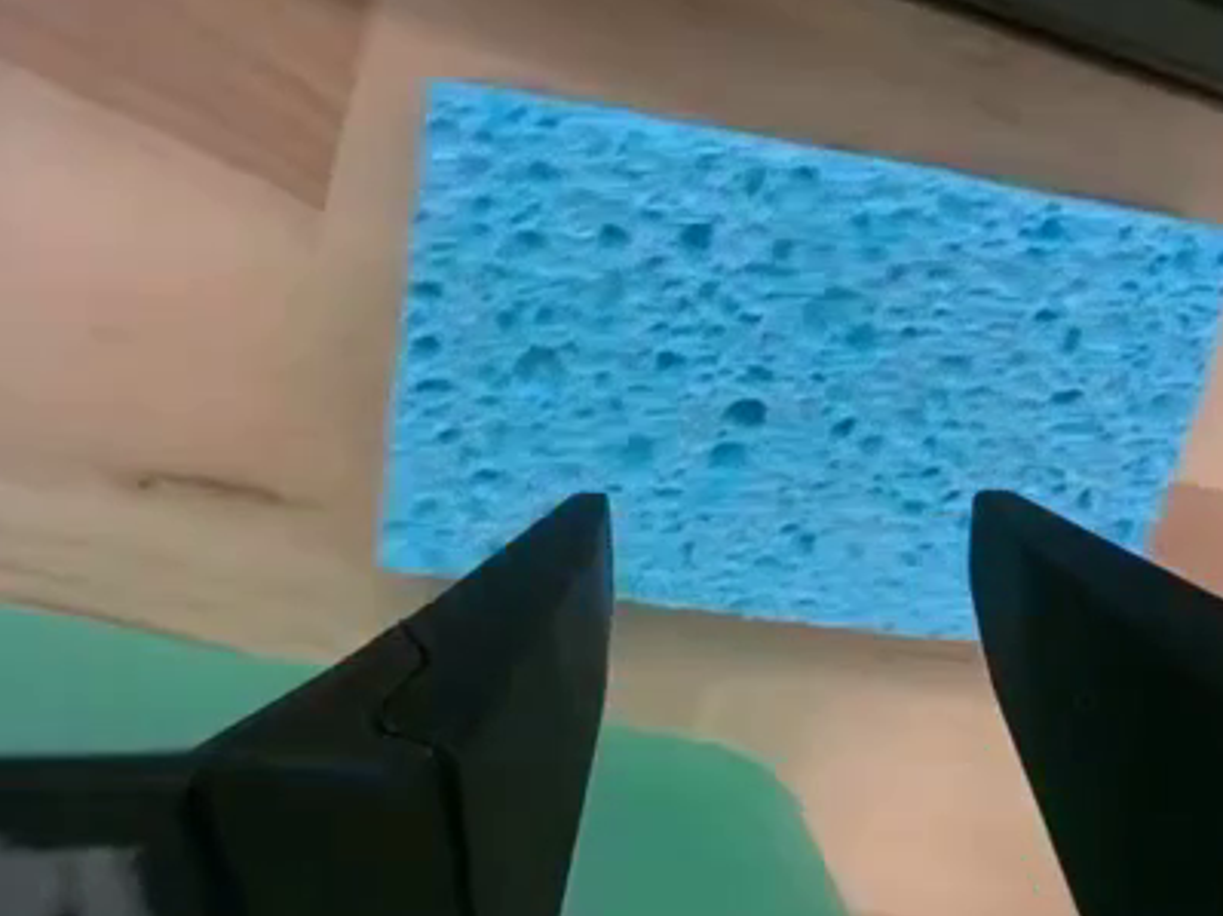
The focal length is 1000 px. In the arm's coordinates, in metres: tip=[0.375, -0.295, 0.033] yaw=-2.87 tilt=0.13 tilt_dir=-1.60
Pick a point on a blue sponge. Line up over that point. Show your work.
Blue sponge: pixel (770, 335)
Spot straight below the gripper: (797, 488)
Error right in the image ≈ -0.004 m
Error up in the image ≈ 0.020 m
Image right, in the arm's axes = (cos(yaw), sin(yaw)) = (cos(-2.87), sin(-2.87)) = (-0.963, -0.268)
Image up, in the arm's axes = (-sin(yaw), cos(yaw)) = (0.268, -0.963)
Move = error right × image right + error up × image up = -0.004 × (-0.963, -0.268) + 0.020 × (0.268, -0.963) = (0.009, -0.018) m
Target = tip + move = (0.375, -0.295) + (0.009, -0.018) = (0.384, -0.313) m
Distance to move = √(0.009² + (-0.018)²) = 0.02012 m
Lined up already (within 0.02 m)? 0.02012 ≥ 0.02, so no
